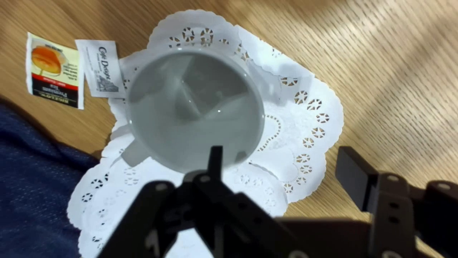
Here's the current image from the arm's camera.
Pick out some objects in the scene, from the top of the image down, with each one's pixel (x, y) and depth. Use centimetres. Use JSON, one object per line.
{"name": "white sugar packet", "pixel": [102, 70], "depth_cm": 25.8}
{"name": "tea bag packet", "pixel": [54, 72], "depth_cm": 26.4}
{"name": "white paper doily", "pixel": [304, 118], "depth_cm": 26.5}
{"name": "dark blue cloth", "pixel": [39, 175], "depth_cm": 28.1}

